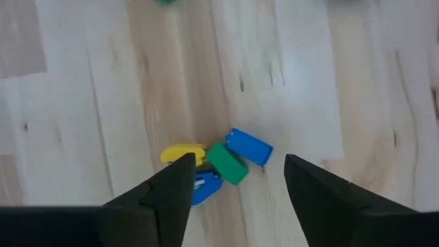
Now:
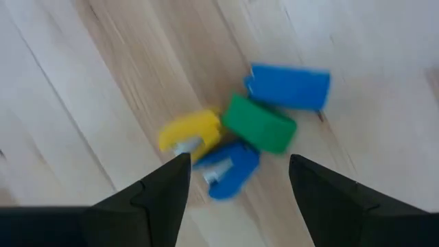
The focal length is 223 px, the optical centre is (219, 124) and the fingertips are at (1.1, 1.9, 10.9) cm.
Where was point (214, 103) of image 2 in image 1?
[202, 143]
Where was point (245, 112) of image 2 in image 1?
[221, 154]
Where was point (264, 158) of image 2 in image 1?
[224, 185]
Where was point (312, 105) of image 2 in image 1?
[260, 161]
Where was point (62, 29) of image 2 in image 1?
[120, 64]
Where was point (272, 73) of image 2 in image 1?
[242, 137]
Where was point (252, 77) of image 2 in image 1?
[231, 134]
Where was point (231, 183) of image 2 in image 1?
[198, 197]
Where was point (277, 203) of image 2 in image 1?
[223, 219]
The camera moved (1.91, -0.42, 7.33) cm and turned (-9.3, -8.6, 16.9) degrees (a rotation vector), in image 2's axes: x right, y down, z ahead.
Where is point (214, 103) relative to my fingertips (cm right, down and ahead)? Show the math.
Same point in image 1: (202, 143)
Lens distortion: small
Without the rotation = (202, 143) rotated by (9.3, 8.6, -16.9) degrees = (236, 106)
Parallax in x = 236 - 214 = 22 px
Pixels from centre = 236 - 219 = 17 px
Depth = (focal length * move right - pixels from centre * move ahead) / parallax = (223 * 1.91 - 17 * 7.33) / 22 = (425.93 - 124.61) / 22 = 301.32 / 22 = 13.7 cm
Right of the camera = (x - centre x) * depth / focal length = (214 - 219) * 13.7 / 223 = -0.3 cm
Down from the camera = (y - centre y) * depth / focal length = (103 - 124) * 13.7 / 223 = -1.3 cm
Offset = (right, down, depth) - fingertips = (-0.3, -1.3, 13.7) - (1.1, 1.9, 10.9) = (-1.4, -3.2, 2.8) cm
Between the fingers? no
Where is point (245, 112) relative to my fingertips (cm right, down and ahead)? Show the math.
Same point in image 1: (221, 154)
Lens distortion: small
Without the rotation = (221, 154) rotated by (9.3, 8.6, -16.9) degrees = (258, 111)
Parallax in x = 258 - 245 = 13 px
Pixels from centre = 258 - 219 = 39 px
Depth = (focal length * move right - pixels from centre * move ahead) / parallax = (223 * 1.91 - 39 * 7.33) / 13 = (425.93 - 285.87) / 13 = 140.06 / 13 = 10.8 cm
Right of the camera = (x - centre x) * depth / focal length = (245 - 219) * 10.8 / 223 = 1.3 cm
Down from the camera = (y - centre y) * depth / focal length = (112 - 124) * 10.8 / 223 = -0.6 cm
Offset = (right, down, depth) - fingertips = (1.3, -0.6, 10.8) - (1.1, 1.9, 10.9) = (0.2, -2.5, -0.1) cm
Between the fingers? no
